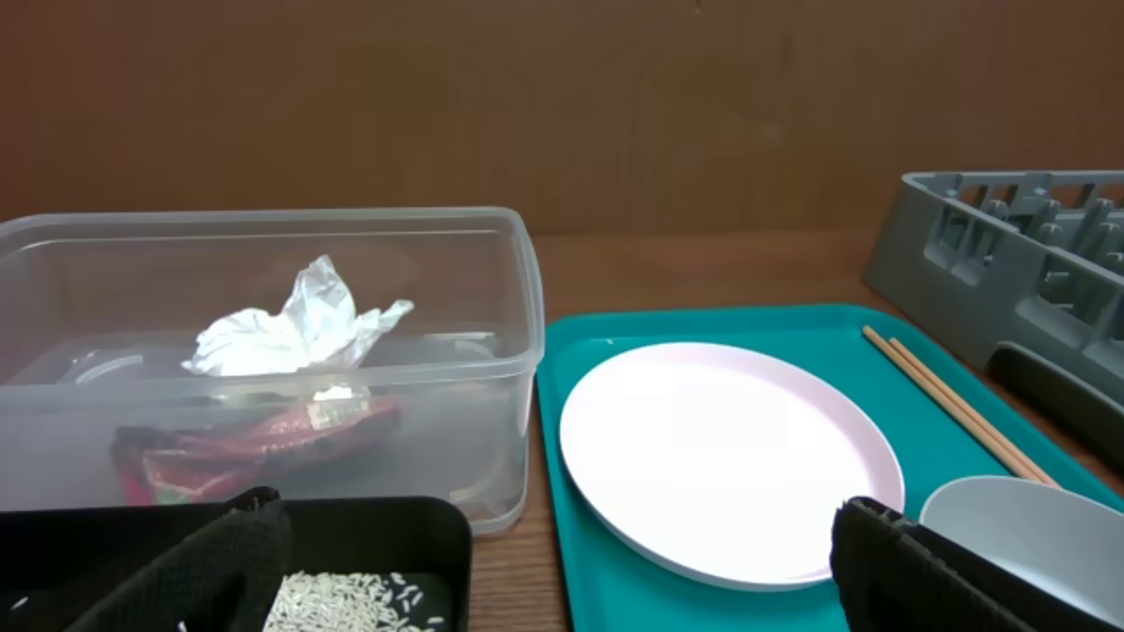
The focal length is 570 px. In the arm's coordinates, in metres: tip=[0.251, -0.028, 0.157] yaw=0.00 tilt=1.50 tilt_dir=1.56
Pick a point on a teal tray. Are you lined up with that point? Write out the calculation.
Teal tray: at (629, 597)
Spot straight below the gripper: below the picture
Offset right in the picture ≈ 0.040 m
Offset up in the picture ≈ 0.096 m
Picture right, in the arm's axes = (cos(yaw), sin(yaw)) = (cos(0.00), sin(0.00)) = (1.000, 0.000)
Picture up, in the arm's axes = (-sin(yaw), cos(yaw)) = (0.000, 1.000)
Move = offset right × picture right + offset up × picture up = 0.040 × (1.000, 0.000) + 0.096 × (0.000, 1.000) = (0.040, 0.096) m
Target = tip + move = (0.251, -0.028) + (0.040, 0.096) = (0.291, 0.068) m
Distance to move = √(0.040² + 0.096²) = 0.104 m
Lined up (within 0.02 m)? 0.104 ≥ 0.02, so no
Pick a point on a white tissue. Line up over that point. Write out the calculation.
White tissue: at (255, 343)
Spot straight below the gripper: below the picture
Offset right in the picture ≈ -0.178 m
Offset up in the picture ≈ 0.220 m
Picture right, in the arm's axes = (cos(yaw), sin(yaw)) = (cos(0.00), sin(0.00)) = (1.000, 0.000)
Picture up, in the arm's axes = (-sin(yaw), cos(yaw)) = (0.000, 1.000)
Move = offset right × picture right + offset up × picture up = -0.178 × (1.000, 0.000) + 0.220 × (0.000, 1.000) = (-0.178, 0.220) m
Target = tip + move = (0.251, -0.028) + (-0.178, 0.220) = (0.073, 0.192) m
Distance to move = √((-0.178)² + 0.220²) = 0.283 m
Already lined up (within 0.02 m)? 0.283 ≥ 0.02, so no
